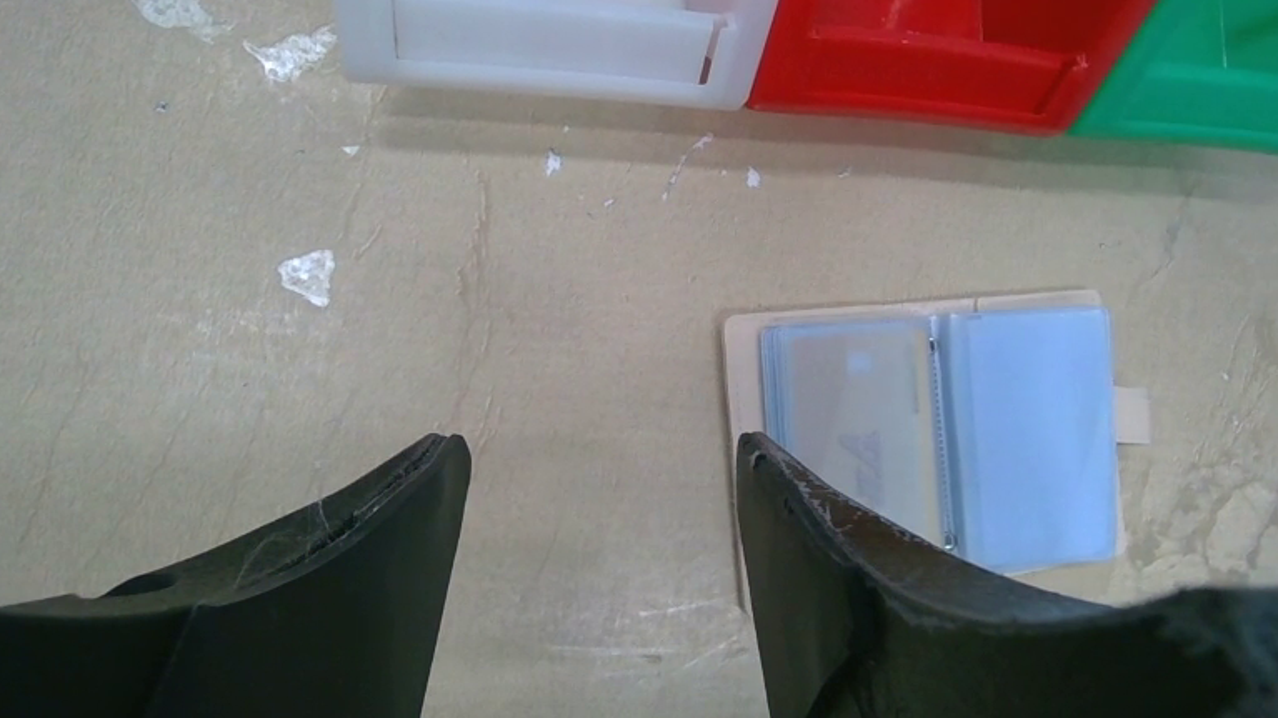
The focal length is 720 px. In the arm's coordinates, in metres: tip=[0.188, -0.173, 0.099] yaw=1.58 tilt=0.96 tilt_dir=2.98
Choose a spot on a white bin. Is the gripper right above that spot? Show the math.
White bin: pixel (587, 10)
Where the gripper would land: (547, 435)
Gap right in the picture ≈ 0.003 m
Gap up in the picture ≈ 0.118 m
Picture right, in the arm's axes = (cos(yaw), sin(yaw)) = (cos(1.58), sin(1.58)) = (-0.009, 1.000)
Picture up, in the arm's axes = (-sin(yaw), cos(yaw)) = (-1.000, -0.009)
Move = gap right × picture right + gap up × picture up = 0.003 × (-0.009, 1.000) + 0.118 × (-1.000, -0.009) = (-0.118, 0.002) m
Target = tip + move = (0.188, -0.173) + (-0.118, 0.002) = (0.070, -0.171) m
Distance to move = √((-0.118)² + 0.002²) = 0.118 m
Lined up (within 0.02 m)? 0.118 ≥ 0.02, so no
